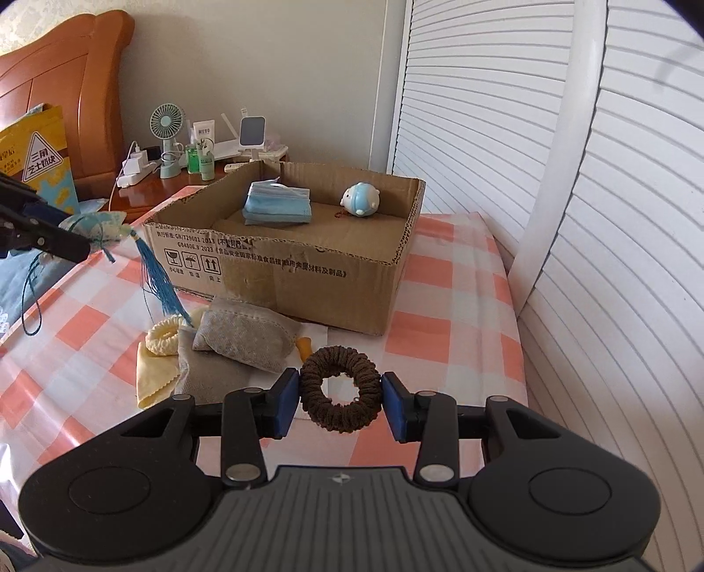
Camera-to-cream scrunchie at pixel <165, 336> range?
a. 13.5 centimeters
b. 25.5 centimeters
-> b
From the camera's point of view, is the sachet at pixel <104, 225> more than 30 centimeters away?
a. No
b. Yes
-> a
Estimate depth: the small blue plush at pixel <360, 200>.
a. 74.6 centimeters
b. 41.5 centimeters
-> b
Which has the larger distance to the camera, the yellow cloth at pixel <154, 381> or pixel <196, 174>?
a. pixel <196, 174>
b. the yellow cloth at pixel <154, 381>
-> a
Let me know the depth of pixel <434, 373>.
a. 36.7 centimeters
b. 25.6 centimeters
-> b
